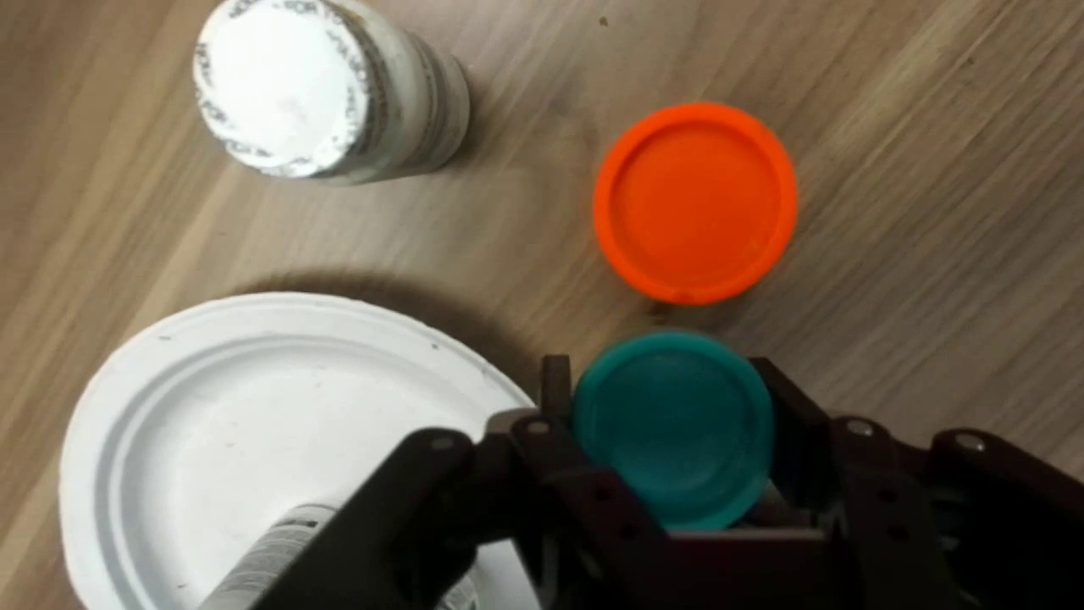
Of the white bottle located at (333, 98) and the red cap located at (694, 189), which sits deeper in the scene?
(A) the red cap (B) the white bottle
A

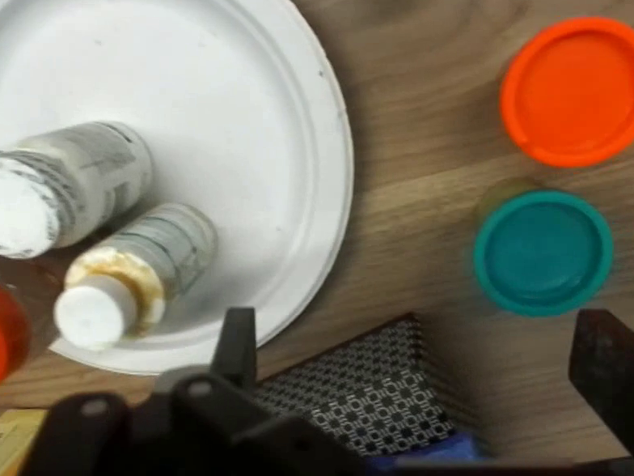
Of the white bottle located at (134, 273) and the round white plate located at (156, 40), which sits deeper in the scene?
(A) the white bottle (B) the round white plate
B

